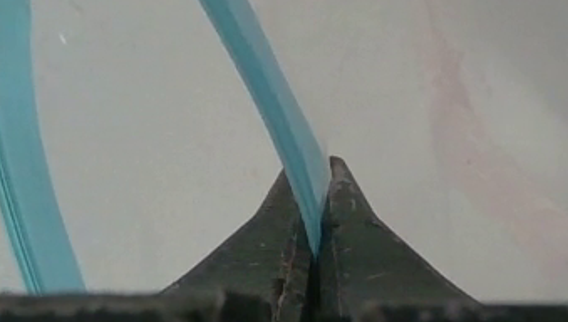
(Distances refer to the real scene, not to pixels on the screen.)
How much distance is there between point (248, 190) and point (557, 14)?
0.522 ft

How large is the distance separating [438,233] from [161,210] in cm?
12.8

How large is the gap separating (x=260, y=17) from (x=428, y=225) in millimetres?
122

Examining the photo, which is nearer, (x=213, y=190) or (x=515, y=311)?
(x=515, y=311)

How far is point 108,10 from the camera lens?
12.53 inches

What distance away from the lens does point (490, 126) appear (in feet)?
1.054

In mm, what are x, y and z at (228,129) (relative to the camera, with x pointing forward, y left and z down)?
(328, 25, -14)

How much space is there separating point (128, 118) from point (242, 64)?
57 mm

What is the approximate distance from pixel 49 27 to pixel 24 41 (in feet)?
0.043

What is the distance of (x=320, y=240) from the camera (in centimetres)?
10.1

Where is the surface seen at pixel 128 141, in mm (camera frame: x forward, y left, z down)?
(332, 70, -9)

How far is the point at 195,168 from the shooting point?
333 mm

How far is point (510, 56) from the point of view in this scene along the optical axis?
314mm

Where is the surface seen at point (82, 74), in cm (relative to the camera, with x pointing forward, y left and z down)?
(32.6, 9.0, -3.9)

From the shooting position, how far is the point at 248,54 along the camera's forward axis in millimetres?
320

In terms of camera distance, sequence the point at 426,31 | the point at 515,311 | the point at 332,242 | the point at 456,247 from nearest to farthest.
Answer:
the point at 515,311 < the point at 332,242 < the point at 426,31 < the point at 456,247

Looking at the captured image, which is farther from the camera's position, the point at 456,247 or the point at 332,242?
the point at 456,247

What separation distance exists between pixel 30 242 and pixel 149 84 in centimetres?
9.4

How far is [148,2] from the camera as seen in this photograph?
31.7 centimetres

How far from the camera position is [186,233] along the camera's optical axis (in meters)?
0.341

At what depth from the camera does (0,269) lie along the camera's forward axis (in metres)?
0.350

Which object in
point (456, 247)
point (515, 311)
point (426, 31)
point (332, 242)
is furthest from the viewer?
point (456, 247)

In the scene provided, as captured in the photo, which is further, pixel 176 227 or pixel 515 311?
pixel 176 227
